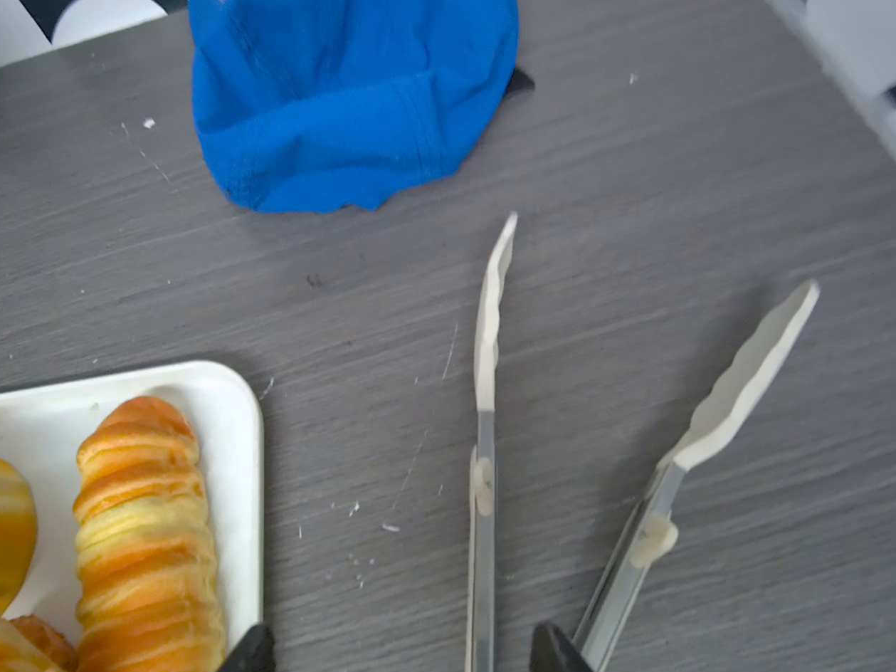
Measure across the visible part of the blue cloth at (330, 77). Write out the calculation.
Actual size ~ 16.5 cm
Opposite edges: (193, 77), (509, 77)
Apparent size = 509 - 193 = 316 px
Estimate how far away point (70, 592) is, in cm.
21.3
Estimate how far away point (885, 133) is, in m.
0.24
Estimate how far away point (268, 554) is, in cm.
20.9
